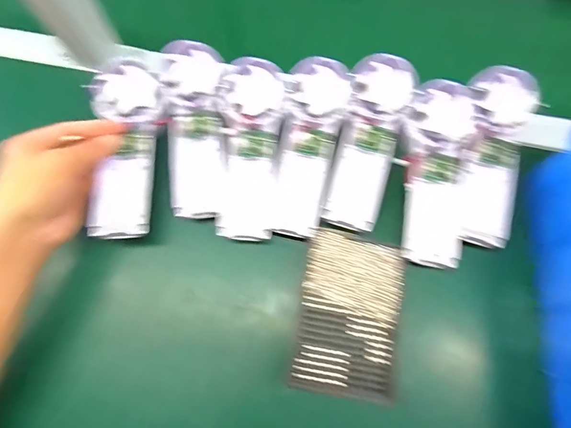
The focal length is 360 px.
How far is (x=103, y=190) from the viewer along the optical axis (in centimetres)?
32.5

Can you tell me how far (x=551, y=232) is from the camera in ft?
1.064

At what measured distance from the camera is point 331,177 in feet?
1.134

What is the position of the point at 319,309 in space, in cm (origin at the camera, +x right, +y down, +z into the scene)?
(3.1, 8.5, 32.1)

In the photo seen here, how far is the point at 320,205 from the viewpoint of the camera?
1.102 ft

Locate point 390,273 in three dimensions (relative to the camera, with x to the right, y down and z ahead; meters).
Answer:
(0.094, 0.053, 0.322)

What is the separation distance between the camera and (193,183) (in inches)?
13.59

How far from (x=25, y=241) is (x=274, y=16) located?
94.5 centimetres

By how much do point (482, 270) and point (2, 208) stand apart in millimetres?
450

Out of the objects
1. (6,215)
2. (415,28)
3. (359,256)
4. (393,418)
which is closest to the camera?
(6,215)

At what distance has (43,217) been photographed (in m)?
0.285

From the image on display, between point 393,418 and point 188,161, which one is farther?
point 393,418

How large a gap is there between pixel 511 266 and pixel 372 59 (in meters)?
0.254

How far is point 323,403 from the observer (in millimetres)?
487

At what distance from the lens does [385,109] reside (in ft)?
1.174

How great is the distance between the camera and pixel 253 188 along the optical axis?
343 millimetres

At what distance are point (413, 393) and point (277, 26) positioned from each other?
97.3cm

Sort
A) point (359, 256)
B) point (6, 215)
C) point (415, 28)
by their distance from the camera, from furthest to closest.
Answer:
point (415, 28) → point (359, 256) → point (6, 215)

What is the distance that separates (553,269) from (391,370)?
17.1 centimetres

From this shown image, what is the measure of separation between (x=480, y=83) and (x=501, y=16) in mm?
734

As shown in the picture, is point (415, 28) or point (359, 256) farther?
point (415, 28)

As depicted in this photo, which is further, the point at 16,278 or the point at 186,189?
the point at 186,189

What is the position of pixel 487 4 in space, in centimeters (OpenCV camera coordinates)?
(51.1, -52.9, 90.8)
